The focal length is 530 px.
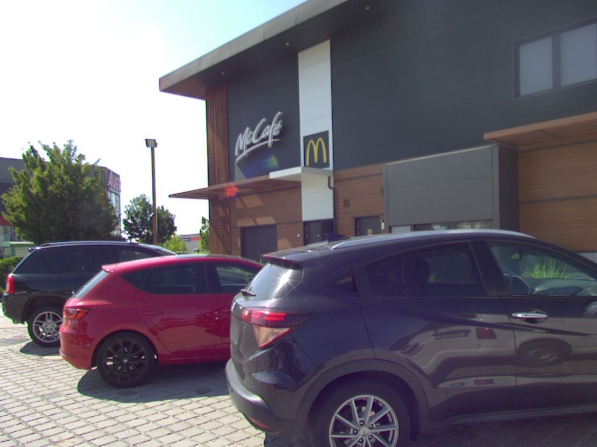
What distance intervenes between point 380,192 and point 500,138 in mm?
4893

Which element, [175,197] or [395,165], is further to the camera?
[175,197]

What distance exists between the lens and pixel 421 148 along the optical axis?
54.5 ft

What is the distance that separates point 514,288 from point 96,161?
81.3 feet

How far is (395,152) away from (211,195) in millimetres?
9638

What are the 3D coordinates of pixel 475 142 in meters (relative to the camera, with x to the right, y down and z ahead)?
(5.02, -2.23, 15.34)

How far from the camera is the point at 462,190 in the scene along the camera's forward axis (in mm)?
14366

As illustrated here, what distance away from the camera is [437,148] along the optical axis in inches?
635

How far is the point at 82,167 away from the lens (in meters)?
26.1

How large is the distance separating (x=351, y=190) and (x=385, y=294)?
597 inches

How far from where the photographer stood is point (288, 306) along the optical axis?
3406mm

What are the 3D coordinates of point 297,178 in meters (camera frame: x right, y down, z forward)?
(-0.04, -1.55, 19.04)

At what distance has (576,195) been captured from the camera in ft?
43.8

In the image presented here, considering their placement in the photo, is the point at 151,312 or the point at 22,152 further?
the point at 22,152

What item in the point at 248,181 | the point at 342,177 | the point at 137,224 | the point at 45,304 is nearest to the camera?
the point at 45,304

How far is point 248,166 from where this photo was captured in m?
22.7

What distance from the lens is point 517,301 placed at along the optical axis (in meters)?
3.51

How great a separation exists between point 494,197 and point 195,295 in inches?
389

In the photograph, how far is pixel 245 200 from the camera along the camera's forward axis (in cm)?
2271

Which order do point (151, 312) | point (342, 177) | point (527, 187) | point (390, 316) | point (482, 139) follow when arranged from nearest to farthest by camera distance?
point (390, 316) → point (151, 312) → point (527, 187) → point (482, 139) → point (342, 177)

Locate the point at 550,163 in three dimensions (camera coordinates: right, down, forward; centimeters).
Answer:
(643, -147, 1382)

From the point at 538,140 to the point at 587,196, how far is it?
6.15ft

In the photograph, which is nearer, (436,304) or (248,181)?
(436,304)
